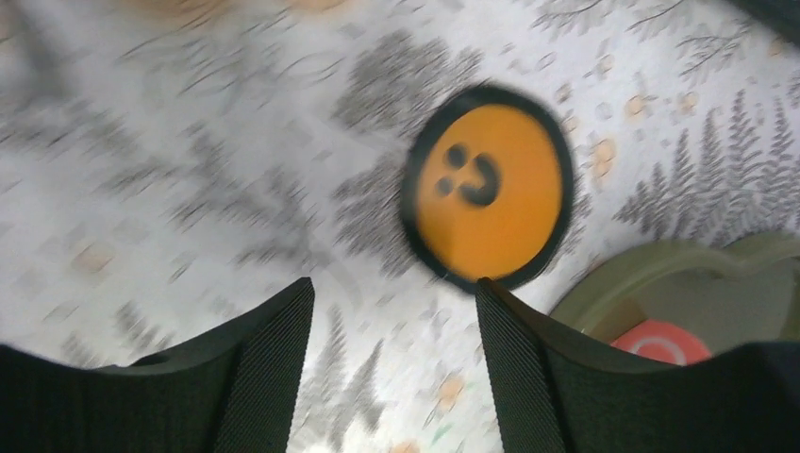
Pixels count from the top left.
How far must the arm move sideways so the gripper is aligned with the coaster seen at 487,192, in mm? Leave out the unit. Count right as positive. +38
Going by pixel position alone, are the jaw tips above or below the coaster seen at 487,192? below
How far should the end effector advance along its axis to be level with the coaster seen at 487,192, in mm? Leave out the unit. 39
